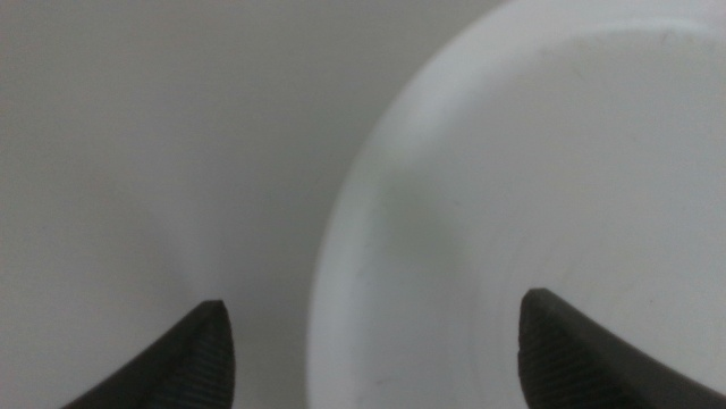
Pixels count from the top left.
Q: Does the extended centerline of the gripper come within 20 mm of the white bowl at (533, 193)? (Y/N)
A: N
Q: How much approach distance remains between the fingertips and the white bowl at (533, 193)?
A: 52 mm
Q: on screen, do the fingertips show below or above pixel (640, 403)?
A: above
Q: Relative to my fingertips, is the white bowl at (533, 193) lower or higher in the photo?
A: higher
